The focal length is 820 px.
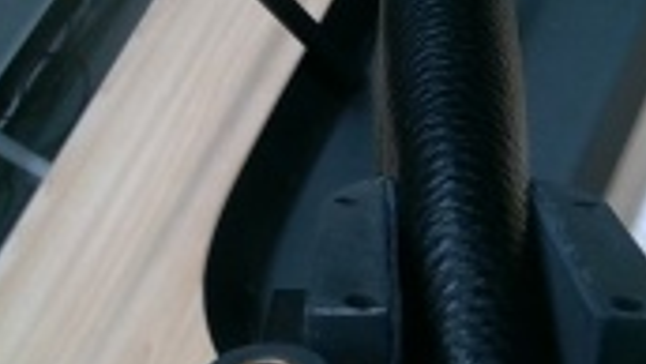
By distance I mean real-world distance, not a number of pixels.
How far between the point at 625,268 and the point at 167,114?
419 millimetres

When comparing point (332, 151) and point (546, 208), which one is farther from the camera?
point (332, 151)

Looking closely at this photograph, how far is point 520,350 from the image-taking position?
8.7cm

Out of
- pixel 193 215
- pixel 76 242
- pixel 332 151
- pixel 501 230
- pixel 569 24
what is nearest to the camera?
pixel 501 230

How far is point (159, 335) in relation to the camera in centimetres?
39.0

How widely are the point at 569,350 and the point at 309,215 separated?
11.20 inches

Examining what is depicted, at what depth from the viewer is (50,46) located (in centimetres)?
174.8

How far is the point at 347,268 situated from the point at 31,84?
179.3 cm

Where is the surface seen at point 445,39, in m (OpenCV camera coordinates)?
(0.020, -0.023, 0.132)

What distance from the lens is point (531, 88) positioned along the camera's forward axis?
32.9 centimetres

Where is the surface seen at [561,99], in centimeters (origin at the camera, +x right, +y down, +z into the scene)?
(9.4, -3.2, 31.5)

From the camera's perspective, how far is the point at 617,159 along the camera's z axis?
0.286 m

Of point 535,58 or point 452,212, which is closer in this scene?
point 452,212

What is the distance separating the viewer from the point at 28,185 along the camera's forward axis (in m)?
1.719

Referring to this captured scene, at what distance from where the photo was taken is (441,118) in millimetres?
116

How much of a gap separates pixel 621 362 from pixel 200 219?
0.352 meters

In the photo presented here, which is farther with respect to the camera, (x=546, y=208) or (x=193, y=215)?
(x=193, y=215)

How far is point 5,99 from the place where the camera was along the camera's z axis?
5.730 feet

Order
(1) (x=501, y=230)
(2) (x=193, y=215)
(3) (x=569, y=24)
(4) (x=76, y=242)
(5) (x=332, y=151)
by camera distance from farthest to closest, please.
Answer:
(4) (x=76, y=242) → (2) (x=193, y=215) → (5) (x=332, y=151) → (3) (x=569, y=24) → (1) (x=501, y=230)

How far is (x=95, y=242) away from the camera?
46.0 cm

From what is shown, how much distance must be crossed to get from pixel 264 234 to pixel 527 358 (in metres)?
0.284

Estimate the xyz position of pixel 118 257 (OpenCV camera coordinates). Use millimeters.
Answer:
(-108, 40, 441)

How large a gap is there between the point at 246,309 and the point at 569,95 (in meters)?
0.159
